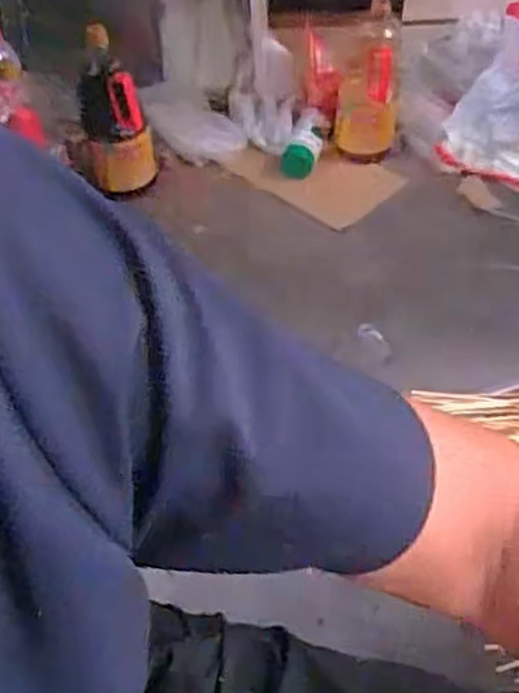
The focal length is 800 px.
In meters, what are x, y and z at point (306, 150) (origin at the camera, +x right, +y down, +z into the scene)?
(0.084, -0.350, 1.417)

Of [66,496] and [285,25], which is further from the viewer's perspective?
[285,25]

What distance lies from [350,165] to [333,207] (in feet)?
0.268

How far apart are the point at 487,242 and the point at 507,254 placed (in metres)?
0.044

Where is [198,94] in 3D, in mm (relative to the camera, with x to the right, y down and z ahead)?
(-121, -502, 1589)

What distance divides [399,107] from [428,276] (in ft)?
1.158

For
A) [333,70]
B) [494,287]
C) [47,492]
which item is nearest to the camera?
[47,492]

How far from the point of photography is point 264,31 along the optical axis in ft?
4.825

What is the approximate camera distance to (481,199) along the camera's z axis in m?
1.368

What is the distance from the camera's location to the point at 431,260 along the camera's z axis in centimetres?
132.3

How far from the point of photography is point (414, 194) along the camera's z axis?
138.6 centimetres

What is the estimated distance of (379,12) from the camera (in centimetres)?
130.2

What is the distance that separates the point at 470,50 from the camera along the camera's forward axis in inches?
55.20

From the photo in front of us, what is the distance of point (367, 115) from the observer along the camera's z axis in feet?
4.599

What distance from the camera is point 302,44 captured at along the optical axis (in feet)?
4.731

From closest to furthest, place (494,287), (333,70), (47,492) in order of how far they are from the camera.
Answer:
(47,492)
(494,287)
(333,70)

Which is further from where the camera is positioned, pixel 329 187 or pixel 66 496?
pixel 329 187

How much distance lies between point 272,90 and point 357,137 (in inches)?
8.17

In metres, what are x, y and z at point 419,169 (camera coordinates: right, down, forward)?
(0.284, -0.314, 1.407)

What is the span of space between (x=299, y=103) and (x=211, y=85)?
0.607 feet

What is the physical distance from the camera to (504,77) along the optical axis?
4.473 feet

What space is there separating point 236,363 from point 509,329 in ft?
3.591

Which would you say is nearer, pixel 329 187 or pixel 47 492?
pixel 47 492
